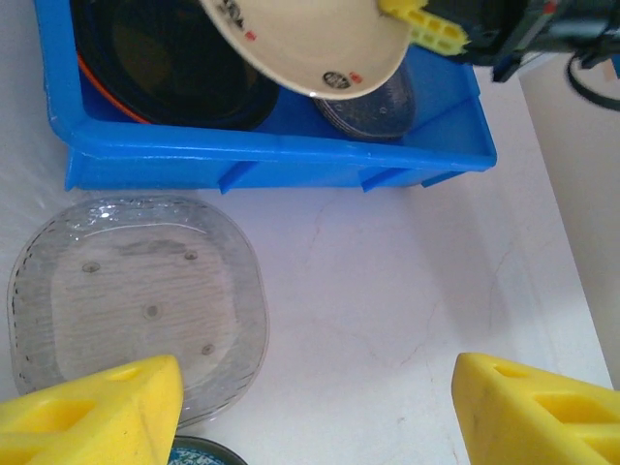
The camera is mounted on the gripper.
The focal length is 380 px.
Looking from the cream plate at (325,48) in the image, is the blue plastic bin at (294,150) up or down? down
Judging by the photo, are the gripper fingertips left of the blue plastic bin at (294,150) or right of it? right
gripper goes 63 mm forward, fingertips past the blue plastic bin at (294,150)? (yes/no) no
